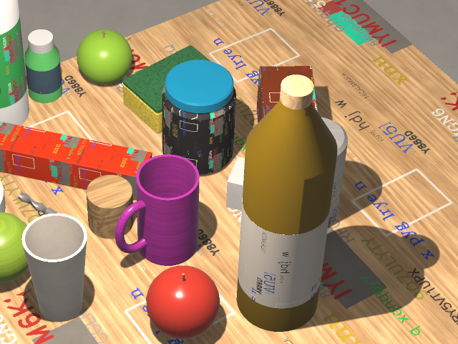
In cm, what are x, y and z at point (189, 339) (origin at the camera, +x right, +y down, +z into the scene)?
(-4.2, 17.6, 137.9)

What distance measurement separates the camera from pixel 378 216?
4.952 ft

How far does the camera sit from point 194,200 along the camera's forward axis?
4.578 ft

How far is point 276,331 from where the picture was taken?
1390 millimetres

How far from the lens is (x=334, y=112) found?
162.8 centimetres

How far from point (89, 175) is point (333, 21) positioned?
0.44 m

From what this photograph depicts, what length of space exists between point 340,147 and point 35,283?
355 millimetres

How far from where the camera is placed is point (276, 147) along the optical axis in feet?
4.00

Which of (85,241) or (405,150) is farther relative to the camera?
(405,150)

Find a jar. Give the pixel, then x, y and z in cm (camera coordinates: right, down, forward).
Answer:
(199, 114), at (-3.3, -6.5, 147.5)

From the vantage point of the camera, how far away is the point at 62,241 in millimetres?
1371

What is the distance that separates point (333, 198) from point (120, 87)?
13.48 inches

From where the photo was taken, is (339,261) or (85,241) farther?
(339,261)

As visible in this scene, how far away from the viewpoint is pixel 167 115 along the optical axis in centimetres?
149.8

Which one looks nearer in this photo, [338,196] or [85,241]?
[85,241]

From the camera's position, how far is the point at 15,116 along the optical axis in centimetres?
157.7

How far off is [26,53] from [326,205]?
492mm

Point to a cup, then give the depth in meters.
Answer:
(60, 274), 1.323 meters

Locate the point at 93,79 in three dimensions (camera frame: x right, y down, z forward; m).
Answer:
(-0.168, -0.114, 1.627)
